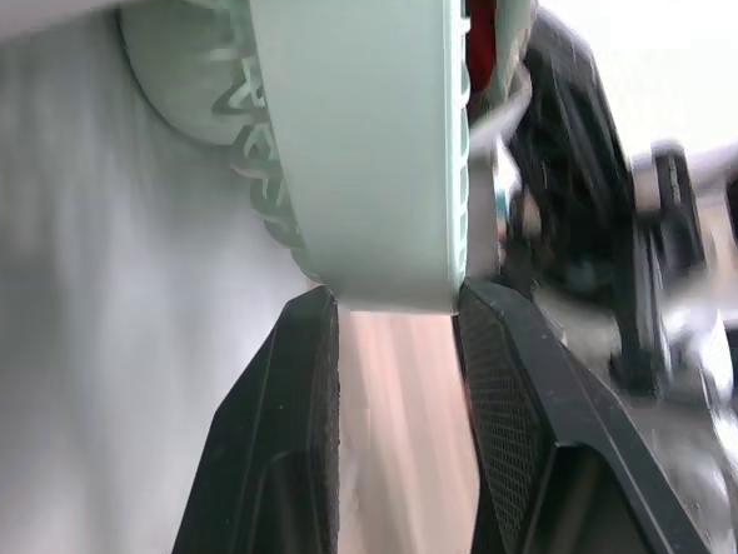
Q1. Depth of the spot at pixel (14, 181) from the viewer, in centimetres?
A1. 8.0

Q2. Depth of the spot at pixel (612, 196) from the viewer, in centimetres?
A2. 14.2

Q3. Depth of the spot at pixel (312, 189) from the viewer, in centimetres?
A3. 8.0

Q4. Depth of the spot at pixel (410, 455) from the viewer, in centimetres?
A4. 30.7

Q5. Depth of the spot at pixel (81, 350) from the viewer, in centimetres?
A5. 8.7

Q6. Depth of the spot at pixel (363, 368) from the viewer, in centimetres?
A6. 25.8

